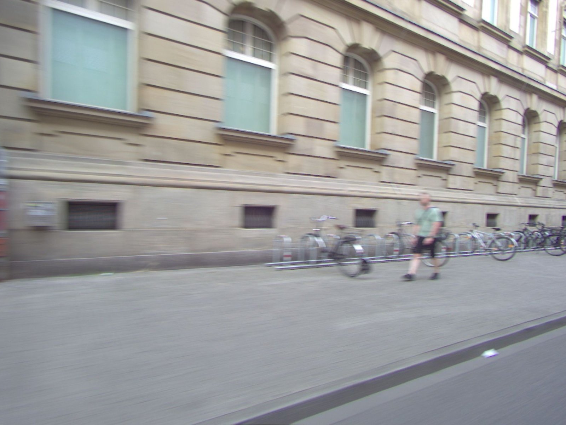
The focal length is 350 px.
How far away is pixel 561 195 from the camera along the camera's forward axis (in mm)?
17889

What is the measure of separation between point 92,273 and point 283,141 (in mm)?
4901

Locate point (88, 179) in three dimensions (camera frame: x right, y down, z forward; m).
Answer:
(-3.36, -0.54, 5.86)

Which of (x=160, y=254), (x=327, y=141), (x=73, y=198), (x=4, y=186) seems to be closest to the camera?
(x=4, y=186)

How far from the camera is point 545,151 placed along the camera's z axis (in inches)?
655

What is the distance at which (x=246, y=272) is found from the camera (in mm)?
6676

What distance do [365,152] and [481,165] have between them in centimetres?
609

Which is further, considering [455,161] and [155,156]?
[455,161]

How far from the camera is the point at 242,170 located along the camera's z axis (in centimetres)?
773

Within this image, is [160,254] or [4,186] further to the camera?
[160,254]

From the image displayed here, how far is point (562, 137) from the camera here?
709 inches

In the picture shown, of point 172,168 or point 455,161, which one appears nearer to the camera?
point 172,168

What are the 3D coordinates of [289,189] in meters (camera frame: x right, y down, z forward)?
(0.14, -0.52, 8.22)

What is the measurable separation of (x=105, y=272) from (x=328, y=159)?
589 cm

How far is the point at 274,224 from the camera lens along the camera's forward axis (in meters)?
8.01

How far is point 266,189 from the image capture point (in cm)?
789

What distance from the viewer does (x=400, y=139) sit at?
1084 cm

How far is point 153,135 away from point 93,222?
193 centimetres

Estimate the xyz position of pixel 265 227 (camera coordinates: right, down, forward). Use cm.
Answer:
(-40, 33, 783)

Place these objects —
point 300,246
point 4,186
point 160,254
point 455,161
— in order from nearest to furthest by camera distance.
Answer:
point 4,186, point 160,254, point 300,246, point 455,161

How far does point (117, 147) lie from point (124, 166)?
1.31 ft

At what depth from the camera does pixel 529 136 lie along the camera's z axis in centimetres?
1617

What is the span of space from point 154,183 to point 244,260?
2.45m
